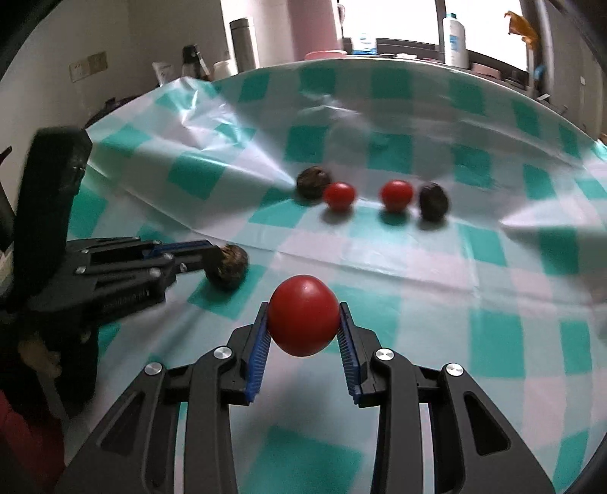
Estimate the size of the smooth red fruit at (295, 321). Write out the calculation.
Physical span: about 3.5 cm
Edge pixels: (275, 342), (329, 288)
Span in pixels = sqrt((329 - 275)^2 + (342 - 288)^2) = 76 px
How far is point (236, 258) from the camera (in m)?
0.18
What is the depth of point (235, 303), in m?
0.18
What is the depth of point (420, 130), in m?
0.25
